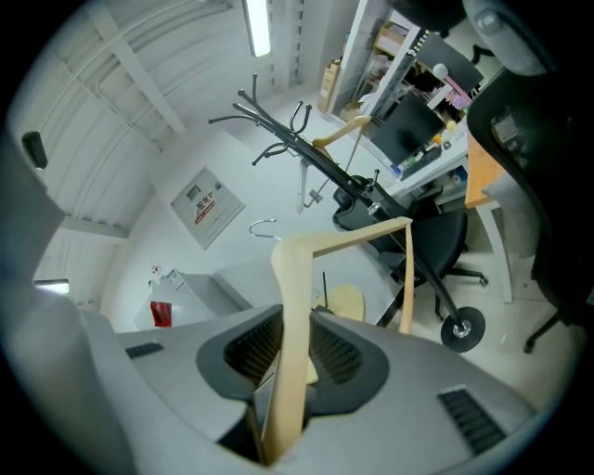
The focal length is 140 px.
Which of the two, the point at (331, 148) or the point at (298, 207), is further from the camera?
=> The point at (331, 148)
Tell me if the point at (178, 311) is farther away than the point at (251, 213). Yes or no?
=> No
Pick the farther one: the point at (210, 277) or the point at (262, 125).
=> The point at (210, 277)
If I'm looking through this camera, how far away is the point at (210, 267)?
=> 97.8 cm
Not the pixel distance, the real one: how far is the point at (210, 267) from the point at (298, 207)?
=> 95.1 cm
